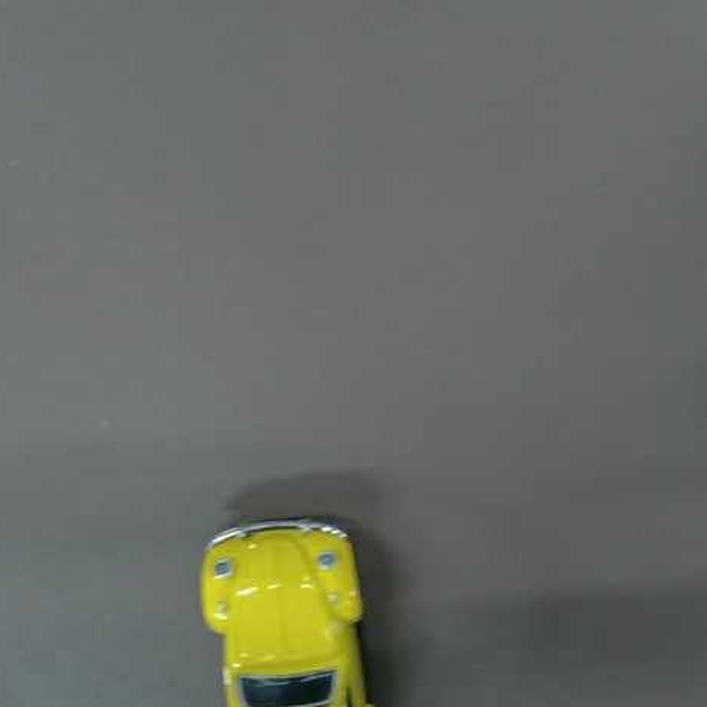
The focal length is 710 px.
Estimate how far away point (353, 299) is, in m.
0.21
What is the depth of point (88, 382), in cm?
21.2
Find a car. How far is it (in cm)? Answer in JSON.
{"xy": [281, 597], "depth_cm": 21.2}
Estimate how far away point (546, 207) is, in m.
0.20
